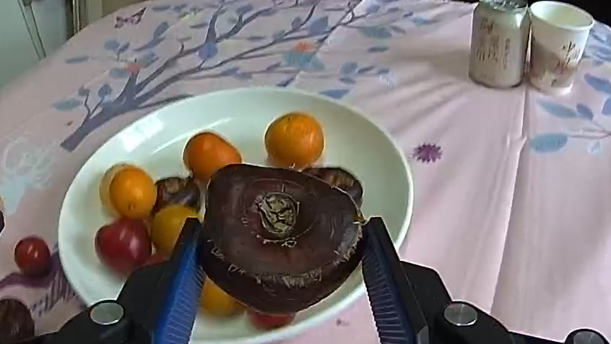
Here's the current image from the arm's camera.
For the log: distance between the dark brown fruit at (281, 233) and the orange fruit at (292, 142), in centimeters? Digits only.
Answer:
22.5
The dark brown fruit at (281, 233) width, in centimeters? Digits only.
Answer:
4.1
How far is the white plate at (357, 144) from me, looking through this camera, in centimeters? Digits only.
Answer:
35.3
